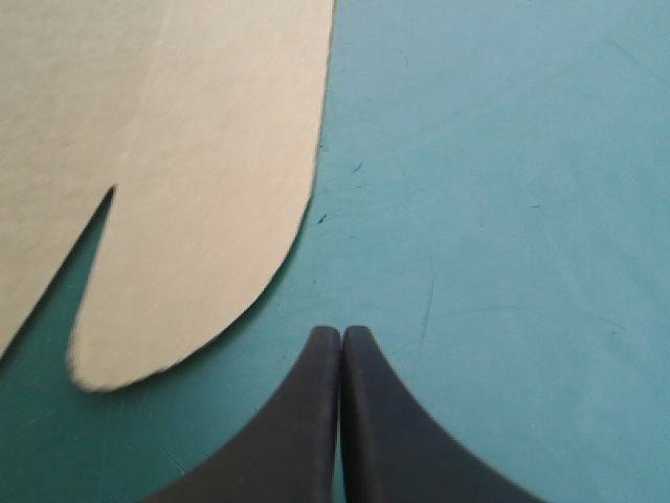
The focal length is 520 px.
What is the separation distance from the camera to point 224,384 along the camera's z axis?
0.734 ft

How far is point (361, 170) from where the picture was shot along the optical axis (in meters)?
0.26

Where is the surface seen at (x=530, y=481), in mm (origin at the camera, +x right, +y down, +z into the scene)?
(76, 98, 202)

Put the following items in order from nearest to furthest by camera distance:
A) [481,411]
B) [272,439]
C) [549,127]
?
[272,439]
[481,411]
[549,127]

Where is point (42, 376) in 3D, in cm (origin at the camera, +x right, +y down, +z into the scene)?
(-12.8, 6.6, 23.0)

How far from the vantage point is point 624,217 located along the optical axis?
241 mm

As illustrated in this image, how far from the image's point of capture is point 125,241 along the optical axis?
0.25m

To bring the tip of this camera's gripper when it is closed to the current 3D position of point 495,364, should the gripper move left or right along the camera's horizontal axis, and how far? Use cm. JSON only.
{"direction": "right", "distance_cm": 6.7}

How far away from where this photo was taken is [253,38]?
0.30 metres

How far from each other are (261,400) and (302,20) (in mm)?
209

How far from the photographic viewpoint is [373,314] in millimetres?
231

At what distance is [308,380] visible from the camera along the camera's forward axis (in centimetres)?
9.1

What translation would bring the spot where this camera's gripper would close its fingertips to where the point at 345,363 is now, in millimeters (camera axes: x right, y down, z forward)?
(1, -6, -23)

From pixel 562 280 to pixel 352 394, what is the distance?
6.78 inches

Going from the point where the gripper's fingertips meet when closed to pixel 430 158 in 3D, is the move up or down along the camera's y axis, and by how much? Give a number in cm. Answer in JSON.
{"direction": "up", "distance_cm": 6.7}

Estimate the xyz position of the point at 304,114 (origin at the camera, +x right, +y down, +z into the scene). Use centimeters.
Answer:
(-1.6, -5.9, 27.3)

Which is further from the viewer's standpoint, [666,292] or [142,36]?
[142,36]

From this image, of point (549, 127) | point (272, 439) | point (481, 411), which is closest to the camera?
point (272, 439)

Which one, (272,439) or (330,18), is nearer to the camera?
(272,439)

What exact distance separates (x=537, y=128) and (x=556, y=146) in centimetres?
1.3

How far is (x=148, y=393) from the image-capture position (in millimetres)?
224

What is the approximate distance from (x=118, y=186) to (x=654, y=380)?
10.20 inches

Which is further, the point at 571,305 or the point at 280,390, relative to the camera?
the point at 571,305

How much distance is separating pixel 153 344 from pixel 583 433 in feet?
0.60

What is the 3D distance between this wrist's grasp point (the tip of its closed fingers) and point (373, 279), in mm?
117

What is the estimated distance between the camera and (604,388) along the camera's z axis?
0.699 ft
